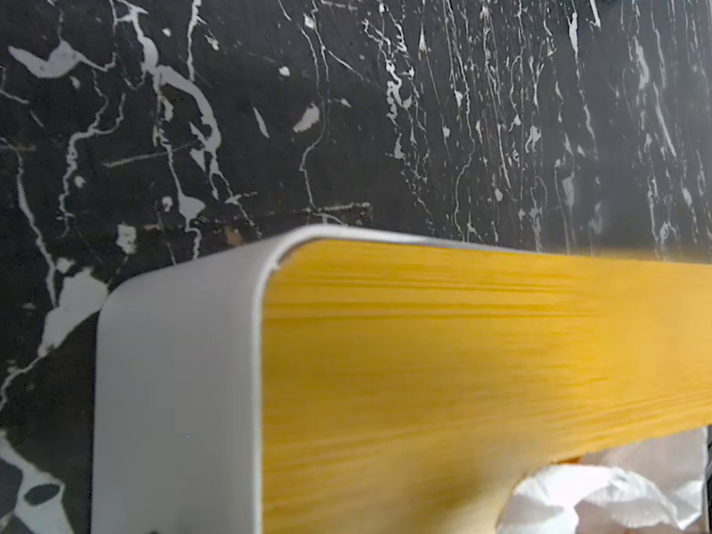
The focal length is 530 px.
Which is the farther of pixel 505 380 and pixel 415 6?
pixel 415 6

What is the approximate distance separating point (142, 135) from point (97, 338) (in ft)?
0.183

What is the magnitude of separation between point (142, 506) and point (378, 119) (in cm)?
15.9

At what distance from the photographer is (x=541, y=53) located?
313 mm

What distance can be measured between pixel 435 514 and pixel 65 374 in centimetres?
10.5

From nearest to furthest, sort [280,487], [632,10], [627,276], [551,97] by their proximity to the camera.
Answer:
[280,487]
[627,276]
[551,97]
[632,10]

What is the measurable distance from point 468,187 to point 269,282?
190mm

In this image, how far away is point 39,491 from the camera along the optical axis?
14.5cm

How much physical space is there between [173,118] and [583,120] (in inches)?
10.88

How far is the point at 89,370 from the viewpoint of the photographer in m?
0.154

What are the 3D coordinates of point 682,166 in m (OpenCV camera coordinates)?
(0.319, -0.092, 0.469)

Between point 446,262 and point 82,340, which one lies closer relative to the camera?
point 446,262

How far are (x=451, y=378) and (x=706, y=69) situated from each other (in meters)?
0.633

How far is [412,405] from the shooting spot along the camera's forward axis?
0.313 ft

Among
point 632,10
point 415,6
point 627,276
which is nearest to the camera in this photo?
point 627,276

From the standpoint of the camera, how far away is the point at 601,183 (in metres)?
0.355

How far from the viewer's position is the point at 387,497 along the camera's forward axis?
92 mm

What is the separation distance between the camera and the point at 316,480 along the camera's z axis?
0.283ft

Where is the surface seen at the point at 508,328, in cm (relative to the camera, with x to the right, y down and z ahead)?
(3.4, 1.2, 11.0)

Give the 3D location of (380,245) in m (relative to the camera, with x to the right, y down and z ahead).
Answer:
(0.005, -0.004, 0.096)

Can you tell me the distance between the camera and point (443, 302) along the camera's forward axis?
102 mm

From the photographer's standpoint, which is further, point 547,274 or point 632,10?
point 632,10

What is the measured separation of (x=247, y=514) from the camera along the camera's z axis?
0.273 ft
